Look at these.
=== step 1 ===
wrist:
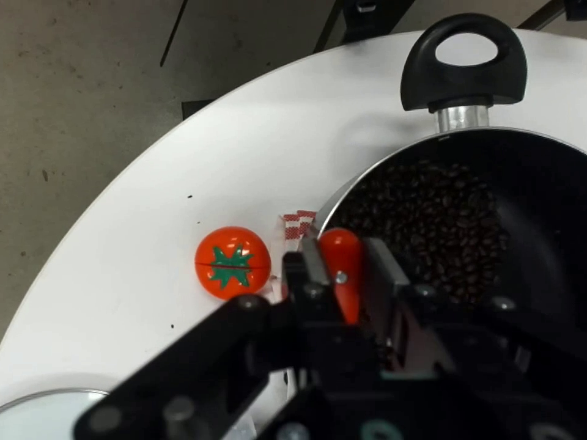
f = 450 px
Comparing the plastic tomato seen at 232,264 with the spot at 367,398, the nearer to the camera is the spot at 367,398.
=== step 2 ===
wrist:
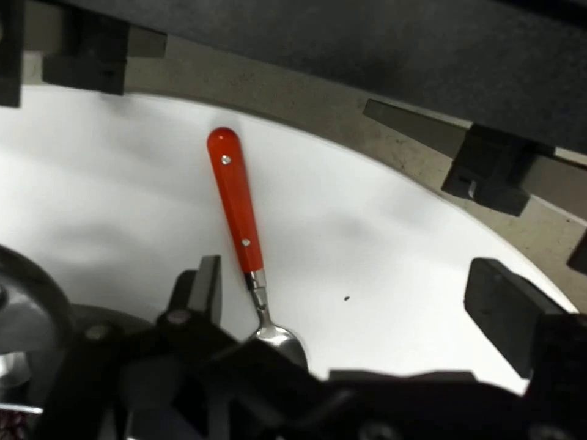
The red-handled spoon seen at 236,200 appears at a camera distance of 253 mm.
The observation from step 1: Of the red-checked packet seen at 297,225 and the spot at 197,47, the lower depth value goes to the red-checked packet seen at 297,225.
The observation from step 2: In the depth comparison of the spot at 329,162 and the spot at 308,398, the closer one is the spot at 308,398.
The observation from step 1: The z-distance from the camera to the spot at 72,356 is 353 mm.
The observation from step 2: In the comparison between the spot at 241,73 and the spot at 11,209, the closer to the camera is the spot at 11,209.
